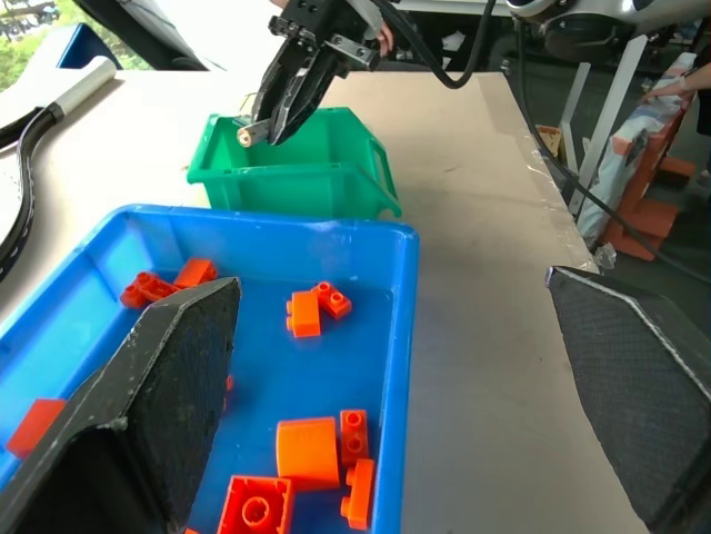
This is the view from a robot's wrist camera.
Q1. The point at (359, 32) — depth? Answer in centimeters. Tell me briefly.
A1. The depth is 30.7 centimeters.

Q2. Estimate the camera's range to the green bin at (293, 178). Answer in centimeters. Tell me briefly.
A2. Estimated at 33.0 centimeters.

Q3. Work out how far the point at (582, 57) is from the camera's viewpoint. Answer in centimeters. Tell me briefly.
A3. Somewhere near 34.8 centimeters.

Q4. For the log: distance between the point at (213, 245) and the green bin at (293, 178)? Answer in centimeters. Tell me briefly.
A4. Best guess: 7.8 centimeters.

